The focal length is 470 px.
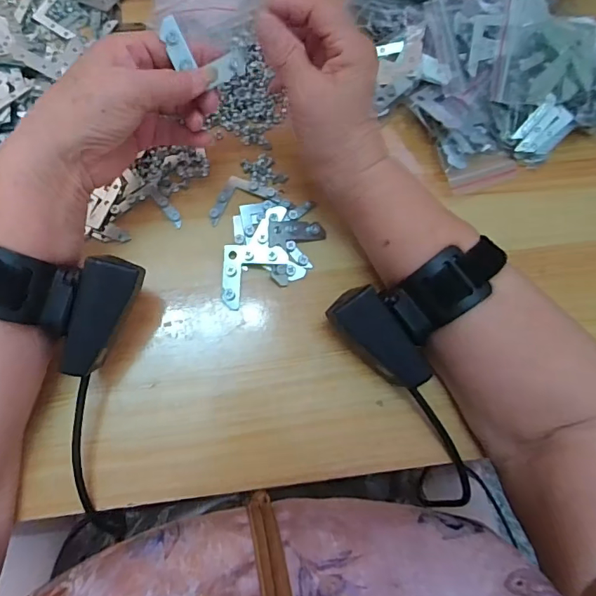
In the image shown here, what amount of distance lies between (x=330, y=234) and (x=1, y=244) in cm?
21.9

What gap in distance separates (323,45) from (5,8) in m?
0.29

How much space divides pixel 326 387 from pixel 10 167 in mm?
233

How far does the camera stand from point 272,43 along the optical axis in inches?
10.33

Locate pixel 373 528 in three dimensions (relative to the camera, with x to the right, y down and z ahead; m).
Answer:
(0.033, 0.105, 0.225)

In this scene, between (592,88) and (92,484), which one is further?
(592,88)

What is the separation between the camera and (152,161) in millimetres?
340

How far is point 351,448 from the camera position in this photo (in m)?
0.33

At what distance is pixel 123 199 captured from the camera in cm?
32.9

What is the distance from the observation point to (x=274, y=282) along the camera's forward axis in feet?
1.09

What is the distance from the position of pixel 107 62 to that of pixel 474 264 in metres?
0.24

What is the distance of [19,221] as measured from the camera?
0.23 m

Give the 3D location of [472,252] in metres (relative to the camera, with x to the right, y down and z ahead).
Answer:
(0.103, -0.028, 0.292)

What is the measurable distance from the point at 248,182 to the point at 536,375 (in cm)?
22.4

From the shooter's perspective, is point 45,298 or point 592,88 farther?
point 592,88

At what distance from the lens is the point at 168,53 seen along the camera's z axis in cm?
26.2

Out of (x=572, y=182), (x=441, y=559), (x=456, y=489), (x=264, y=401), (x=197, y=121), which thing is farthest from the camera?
(x=572, y=182)

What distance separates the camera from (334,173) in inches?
11.41

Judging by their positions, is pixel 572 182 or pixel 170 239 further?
pixel 572 182

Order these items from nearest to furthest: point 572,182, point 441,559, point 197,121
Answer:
point 441,559 → point 197,121 → point 572,182

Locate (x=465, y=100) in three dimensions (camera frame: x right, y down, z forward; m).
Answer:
(0.127, -0.154, 0.369)

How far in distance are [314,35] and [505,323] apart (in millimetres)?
200

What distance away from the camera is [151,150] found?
1.114 feet
